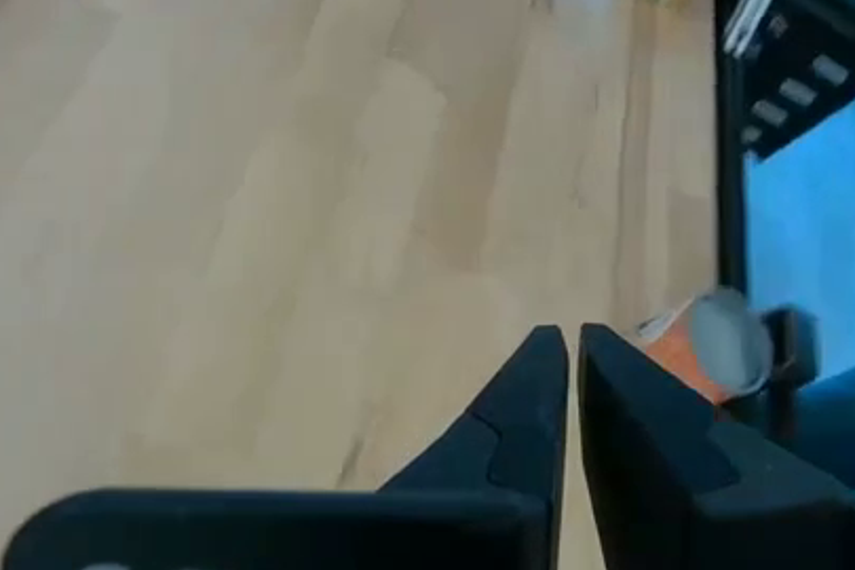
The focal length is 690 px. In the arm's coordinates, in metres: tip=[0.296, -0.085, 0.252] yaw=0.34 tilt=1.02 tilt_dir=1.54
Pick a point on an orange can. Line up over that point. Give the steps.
Orange can: pixel (710, 349)
Going straight down, the gripper lands at: (226, 552)
Offset right in the image ≈ 0.236 m
Offset up in the image ≈ 0.118 m
Image right, in the arm's axes = (cos(yaw), sin(yaw)) = (cos(0.34), sin(0.34)) = (0.943, 0.333)
Image up, in the arm's axes = (-sin(yaw), cos(yaw)) = (-0.333, 0.943)
Move = offset right × image right + offset up × image up = 0.236 × (0.943, 0.333) + 0.118 × (-0.333, 0.943) = (0.183, 0.190) m
Target = tip + move = (0.296, -0.085) + (0.183, 0.190) = (0.479, 0.105) m
Distance to move = √(0.183² + 0.190²) = 0.264 m
Lined up to begin with (within 0.02 m)? 0.264 ≥ 0.02, so no
